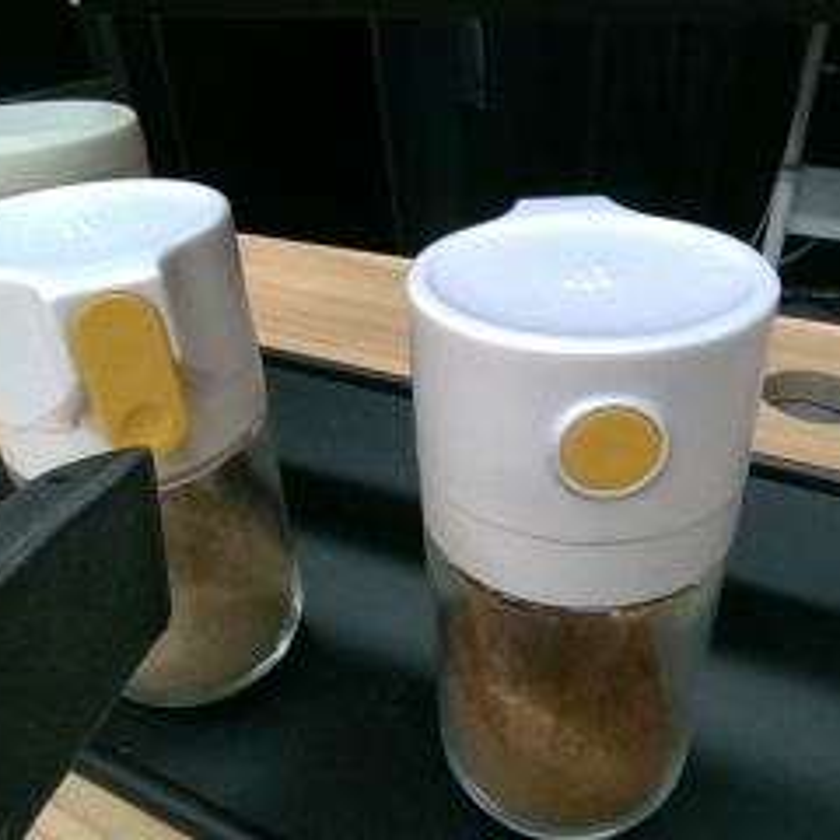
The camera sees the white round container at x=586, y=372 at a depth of 105 millimetres.
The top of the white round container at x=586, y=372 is 137 millimetres above the table.
